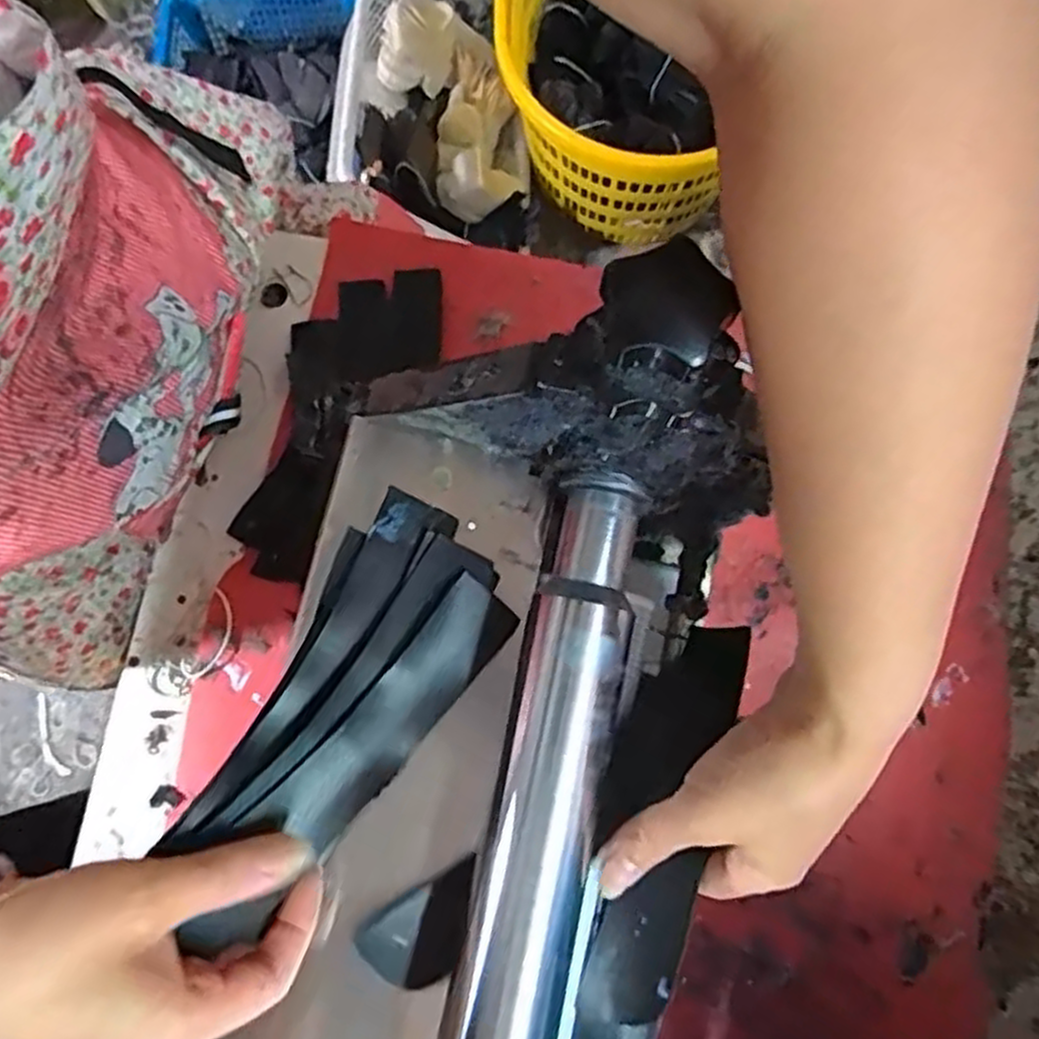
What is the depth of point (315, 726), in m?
0.30
